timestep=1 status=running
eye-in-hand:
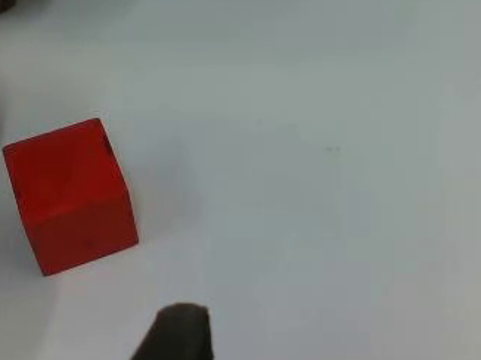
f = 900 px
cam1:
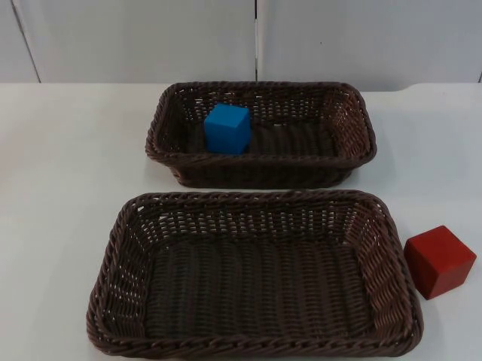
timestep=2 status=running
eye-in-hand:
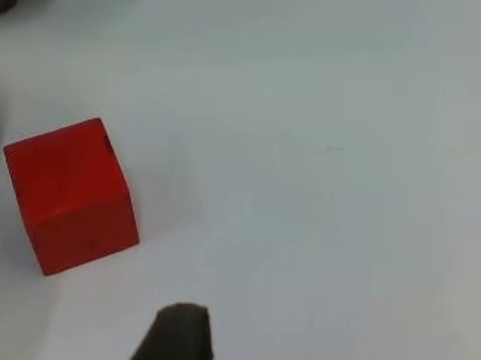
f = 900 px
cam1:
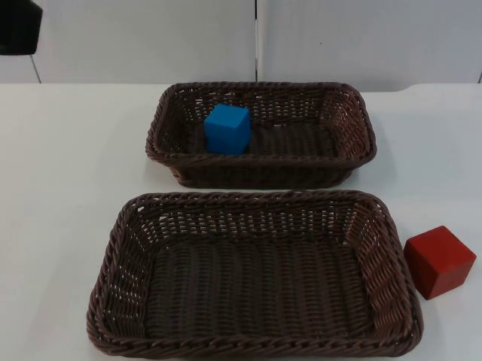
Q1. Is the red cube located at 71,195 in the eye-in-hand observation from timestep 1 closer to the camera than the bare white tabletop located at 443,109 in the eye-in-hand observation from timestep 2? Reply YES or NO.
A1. YES

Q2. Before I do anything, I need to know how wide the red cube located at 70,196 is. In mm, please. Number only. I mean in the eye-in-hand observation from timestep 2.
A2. 48

